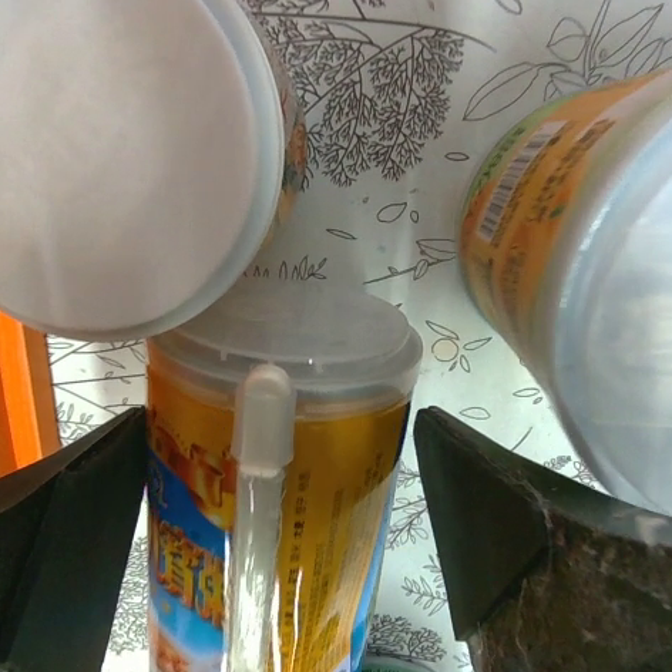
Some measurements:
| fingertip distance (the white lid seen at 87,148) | 0.086 m |
